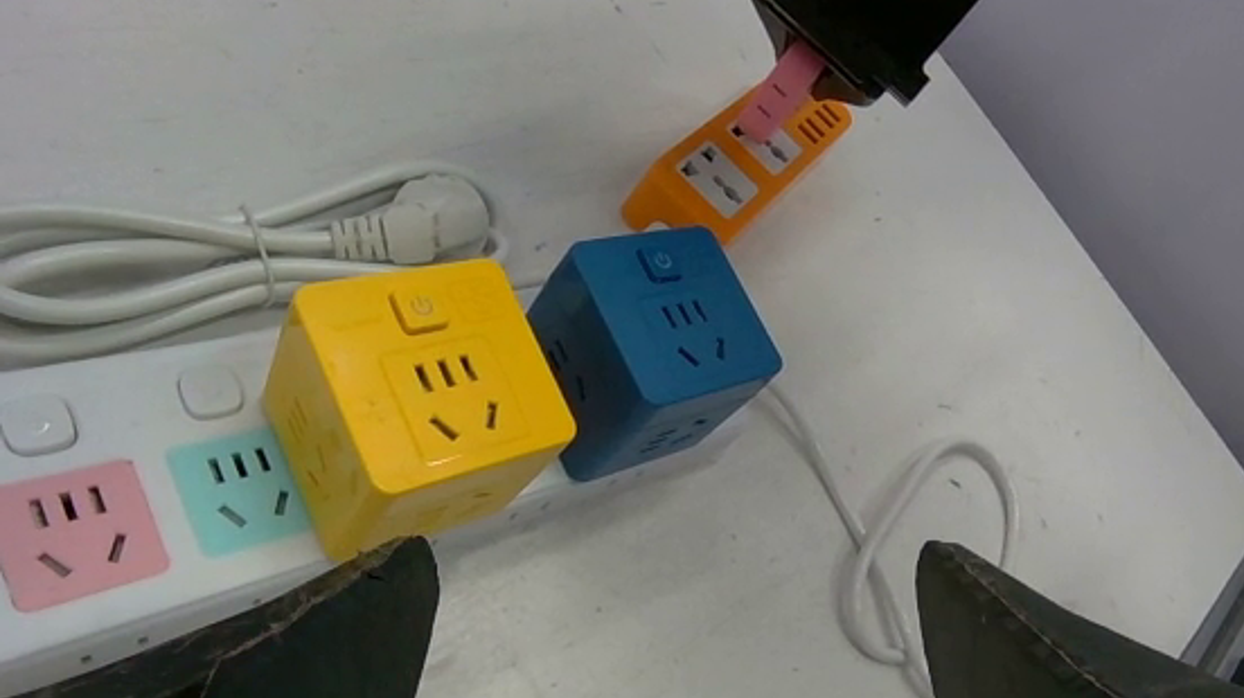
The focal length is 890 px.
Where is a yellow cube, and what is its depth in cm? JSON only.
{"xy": [418, 408], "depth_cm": 22.1}
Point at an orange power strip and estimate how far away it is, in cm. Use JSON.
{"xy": [717, 176], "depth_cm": 41.0}
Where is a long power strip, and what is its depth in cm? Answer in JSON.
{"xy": [152, 514], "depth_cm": 23.3}
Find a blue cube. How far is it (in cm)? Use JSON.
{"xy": [654, 338], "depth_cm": 27.0}
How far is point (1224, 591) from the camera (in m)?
0.543
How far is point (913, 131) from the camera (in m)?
0.579
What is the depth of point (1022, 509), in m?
0.470
